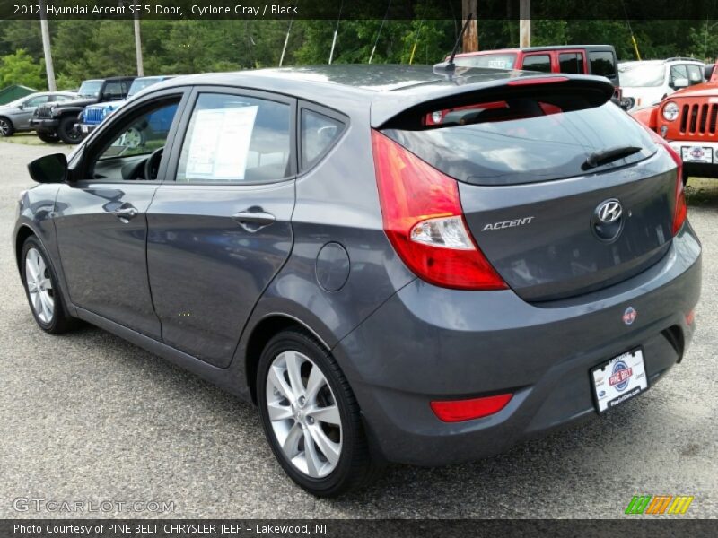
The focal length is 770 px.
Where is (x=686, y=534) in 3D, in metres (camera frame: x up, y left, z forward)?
(-0.92, -1.13, 2.65)

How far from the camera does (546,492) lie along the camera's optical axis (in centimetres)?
297

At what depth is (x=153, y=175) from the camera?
3900 millimetres

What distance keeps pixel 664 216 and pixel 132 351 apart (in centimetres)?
321

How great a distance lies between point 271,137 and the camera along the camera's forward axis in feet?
10.3

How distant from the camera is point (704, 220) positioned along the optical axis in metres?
8.06

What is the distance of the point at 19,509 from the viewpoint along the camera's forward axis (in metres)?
3.00

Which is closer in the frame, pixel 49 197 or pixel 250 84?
pixel 250 84

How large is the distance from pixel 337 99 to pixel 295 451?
140cm

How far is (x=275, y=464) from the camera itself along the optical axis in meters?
3.28

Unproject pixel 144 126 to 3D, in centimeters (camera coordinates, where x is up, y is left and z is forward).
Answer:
(76, 114, 407)

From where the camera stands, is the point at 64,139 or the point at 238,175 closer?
the point at 238,175

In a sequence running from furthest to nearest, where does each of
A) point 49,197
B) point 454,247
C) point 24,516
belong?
point 49,197 → point 24,516 → point 454,247

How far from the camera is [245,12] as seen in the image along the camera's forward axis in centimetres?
6706

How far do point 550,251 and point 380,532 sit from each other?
1173mm

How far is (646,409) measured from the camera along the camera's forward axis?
3.62 metres

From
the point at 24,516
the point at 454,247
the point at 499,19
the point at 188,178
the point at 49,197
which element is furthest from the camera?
the point at 499,19

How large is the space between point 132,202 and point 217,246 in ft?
2.78

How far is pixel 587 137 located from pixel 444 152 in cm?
65

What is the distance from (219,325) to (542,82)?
5.41 ft

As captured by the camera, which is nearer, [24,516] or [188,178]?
[24,516]

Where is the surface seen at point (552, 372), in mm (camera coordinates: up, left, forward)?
(-348, -649, 2568)

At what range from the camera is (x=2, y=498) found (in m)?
3.07
